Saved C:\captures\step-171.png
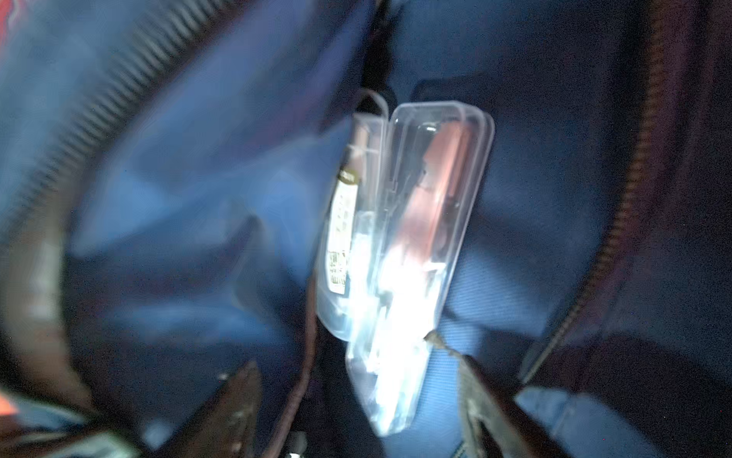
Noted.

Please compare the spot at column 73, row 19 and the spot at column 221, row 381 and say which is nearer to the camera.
The spot at column 73, row 19
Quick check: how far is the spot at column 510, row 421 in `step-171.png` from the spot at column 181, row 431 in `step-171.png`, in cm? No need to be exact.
8 cm
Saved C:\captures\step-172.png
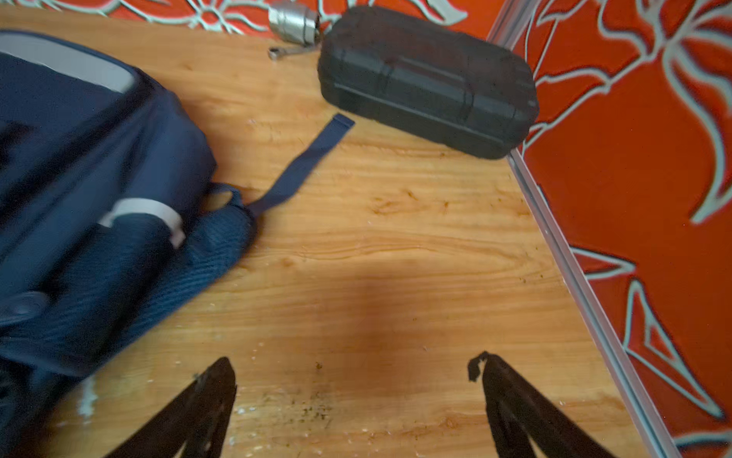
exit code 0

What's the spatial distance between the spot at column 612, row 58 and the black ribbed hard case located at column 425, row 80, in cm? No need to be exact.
20 cm
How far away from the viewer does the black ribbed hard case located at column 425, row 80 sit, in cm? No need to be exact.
27 cm
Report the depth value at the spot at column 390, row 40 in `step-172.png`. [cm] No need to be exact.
28 cm
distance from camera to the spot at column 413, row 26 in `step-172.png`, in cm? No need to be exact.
31 cm
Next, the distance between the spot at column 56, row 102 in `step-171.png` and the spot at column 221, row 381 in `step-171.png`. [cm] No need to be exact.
12 cm
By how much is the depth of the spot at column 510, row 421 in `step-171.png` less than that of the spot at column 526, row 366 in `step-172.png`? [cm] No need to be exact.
15 cm
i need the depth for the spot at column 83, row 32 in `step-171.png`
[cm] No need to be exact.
5 cm
